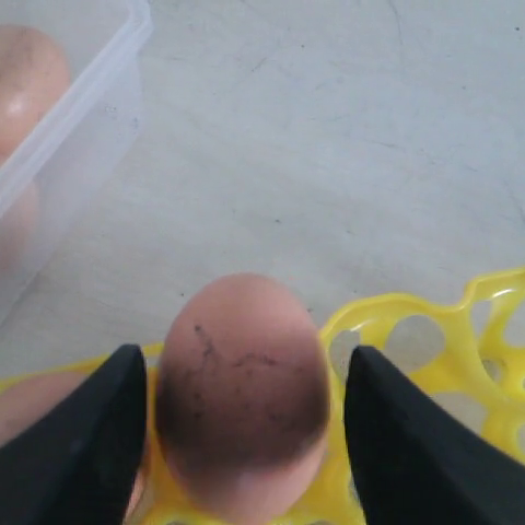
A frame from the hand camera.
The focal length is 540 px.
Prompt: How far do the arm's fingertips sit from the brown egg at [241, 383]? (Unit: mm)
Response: 22 millimeters

